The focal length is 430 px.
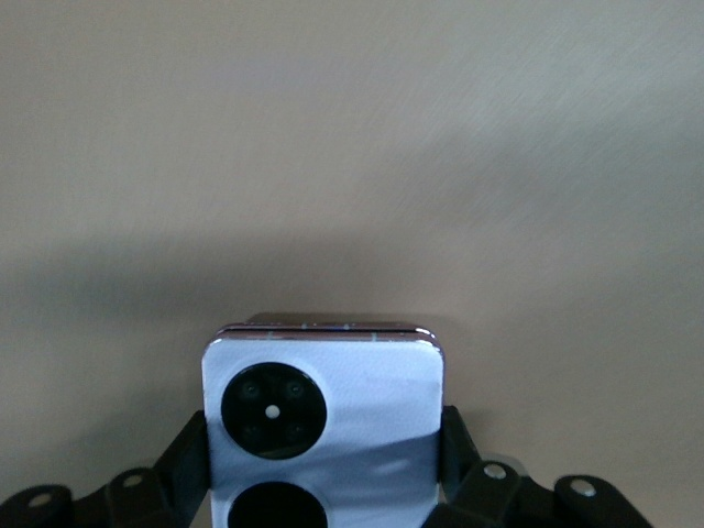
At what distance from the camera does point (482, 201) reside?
0.140m

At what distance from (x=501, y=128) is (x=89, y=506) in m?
0.156

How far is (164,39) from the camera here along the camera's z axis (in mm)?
135

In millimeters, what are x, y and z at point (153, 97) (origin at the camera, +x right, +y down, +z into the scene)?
(-66, -55, 138)

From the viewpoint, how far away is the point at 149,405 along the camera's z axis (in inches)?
6.06

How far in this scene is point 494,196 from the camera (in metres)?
0.140

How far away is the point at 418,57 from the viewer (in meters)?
0.134

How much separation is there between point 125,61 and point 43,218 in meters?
0.060

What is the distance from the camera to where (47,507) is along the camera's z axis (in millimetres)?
96

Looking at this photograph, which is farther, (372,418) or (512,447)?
(512,447)

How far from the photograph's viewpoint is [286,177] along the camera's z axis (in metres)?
0.141

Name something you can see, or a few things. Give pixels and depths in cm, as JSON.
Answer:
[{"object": "pale lavender phone", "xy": [325, 408], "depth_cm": 12.8}]

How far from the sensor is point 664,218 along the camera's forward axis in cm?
13.9

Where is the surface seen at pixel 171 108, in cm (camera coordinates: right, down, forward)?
(-6.0, -5.1, 13.8)

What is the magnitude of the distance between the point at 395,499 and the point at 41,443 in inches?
5.21

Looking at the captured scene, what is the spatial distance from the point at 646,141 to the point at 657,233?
30mm

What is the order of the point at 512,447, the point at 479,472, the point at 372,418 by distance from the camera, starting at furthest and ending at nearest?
1. the point at 512,447
2. the point at 372,418
3. the point at 479,472

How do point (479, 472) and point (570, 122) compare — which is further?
point (570, 122)
